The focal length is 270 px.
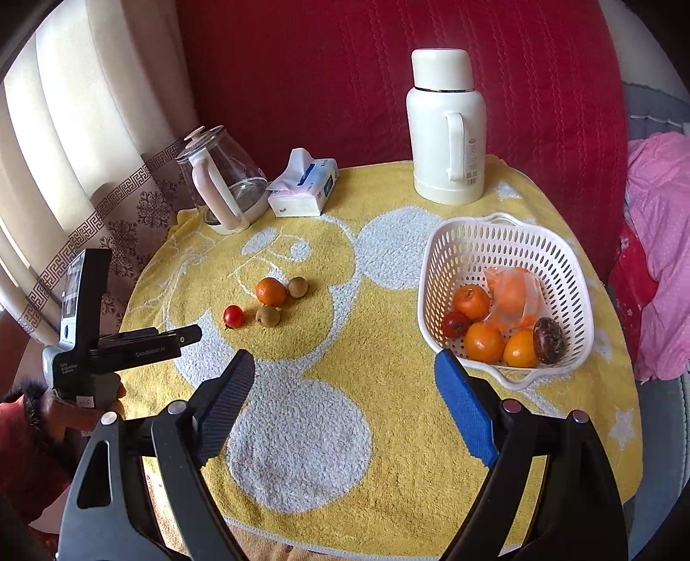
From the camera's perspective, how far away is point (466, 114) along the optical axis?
271mm

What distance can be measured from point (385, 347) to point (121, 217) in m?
0.850

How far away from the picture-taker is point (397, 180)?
45.6 cm

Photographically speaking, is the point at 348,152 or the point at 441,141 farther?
the point at 348,152

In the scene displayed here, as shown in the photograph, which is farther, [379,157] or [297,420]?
[379,157]

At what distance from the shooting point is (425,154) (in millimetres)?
348

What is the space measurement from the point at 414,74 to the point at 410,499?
1.621 ft

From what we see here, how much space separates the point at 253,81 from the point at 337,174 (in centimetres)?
66.1

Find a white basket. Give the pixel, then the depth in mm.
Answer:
(509, 241), 248 mm

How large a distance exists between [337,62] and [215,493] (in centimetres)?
105.2

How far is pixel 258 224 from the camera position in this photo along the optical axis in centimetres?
46.9

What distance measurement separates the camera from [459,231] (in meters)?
0.262

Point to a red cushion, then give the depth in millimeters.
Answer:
[345,77], 678 millimeters

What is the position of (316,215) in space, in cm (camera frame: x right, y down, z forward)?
(-4.3, -11.4, 43.8)

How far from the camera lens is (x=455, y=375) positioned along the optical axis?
0.094 m

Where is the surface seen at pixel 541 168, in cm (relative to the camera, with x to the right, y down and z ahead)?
(68.4, -39.2, 65.9)

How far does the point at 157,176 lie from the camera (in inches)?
28.17

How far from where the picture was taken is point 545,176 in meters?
0.665

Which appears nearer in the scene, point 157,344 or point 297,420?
point 157,344
